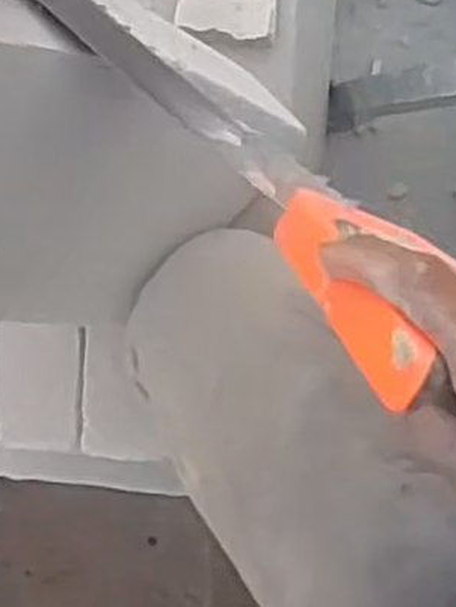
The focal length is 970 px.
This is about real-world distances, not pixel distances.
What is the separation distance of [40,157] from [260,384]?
18.6 centimetres

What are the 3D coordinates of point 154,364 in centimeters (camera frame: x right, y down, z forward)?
(-4.8, 4.0, 65.8)

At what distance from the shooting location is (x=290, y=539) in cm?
55.2

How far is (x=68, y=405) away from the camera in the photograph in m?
0.789

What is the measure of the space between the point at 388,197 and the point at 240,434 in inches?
16.61

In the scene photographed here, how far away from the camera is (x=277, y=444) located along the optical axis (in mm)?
559

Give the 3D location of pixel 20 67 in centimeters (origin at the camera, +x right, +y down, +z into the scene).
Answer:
(-9.4, -10.7, 43.9)

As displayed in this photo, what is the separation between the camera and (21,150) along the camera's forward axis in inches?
19.33

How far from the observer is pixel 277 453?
559mm

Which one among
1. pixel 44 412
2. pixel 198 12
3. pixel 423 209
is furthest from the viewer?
pixel 423 209

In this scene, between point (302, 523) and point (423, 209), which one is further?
point (423, 209)

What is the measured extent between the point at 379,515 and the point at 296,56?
0.360 meters

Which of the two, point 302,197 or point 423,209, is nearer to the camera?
point 302,197

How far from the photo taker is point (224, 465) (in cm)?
58.7

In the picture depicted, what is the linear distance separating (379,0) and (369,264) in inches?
26.48

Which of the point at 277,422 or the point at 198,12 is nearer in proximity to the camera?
the point at 277,422

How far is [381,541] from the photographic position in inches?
20.27

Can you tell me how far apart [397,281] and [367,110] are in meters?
0.567

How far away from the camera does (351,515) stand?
52.3cm

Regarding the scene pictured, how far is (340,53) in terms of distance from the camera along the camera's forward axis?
36.85 inches

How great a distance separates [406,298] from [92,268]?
13.44 inches

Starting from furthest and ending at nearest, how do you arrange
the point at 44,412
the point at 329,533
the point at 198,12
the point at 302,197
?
the point at 44,412
the point at 198,12
the point at 329,533
the point at 302,197

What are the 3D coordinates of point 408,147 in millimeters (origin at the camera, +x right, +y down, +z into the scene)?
(175, -150, 918)
